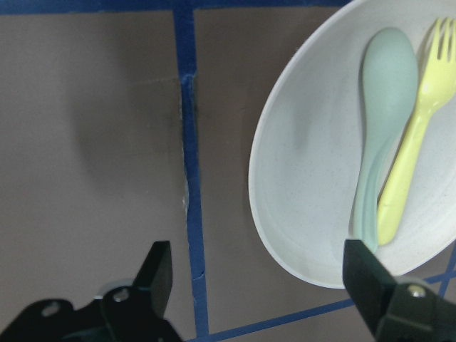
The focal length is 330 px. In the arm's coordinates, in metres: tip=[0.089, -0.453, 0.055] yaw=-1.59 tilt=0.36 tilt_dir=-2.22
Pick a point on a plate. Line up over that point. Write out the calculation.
Plate: at (308, 145)
Going straight down, the gripper lands at: (226, 195)
Offset right in the picture ~ 0.055 m
Offset up in the picture ~ 0.026 m
Picture right, in the arm's axes = (cos(yaw), sin(yaw)) = (cos(-1.59), sin(-1.59)) = (-0.019, -1.000)
Picture up, in the arm's axes = (-sin(yaw), cos(yaw)) = (1.000, -0.019)
Move = offset right * picture right + offset up * picture up = 0.055 * (-0.019, -1.000) + 0.026 * (1.000, -0.019) = (0.025, -0.055) m
Goal = tip + move = (0.089, -0.453) + (0.025, -0.055) = (0.114, -0.508) m
Distance to move = sqrt(0.025**2 + (-0.055)**2) = 0.060 m
Lined up to begin with (within 0.02 m)? 0.060 >= 0.02, so no
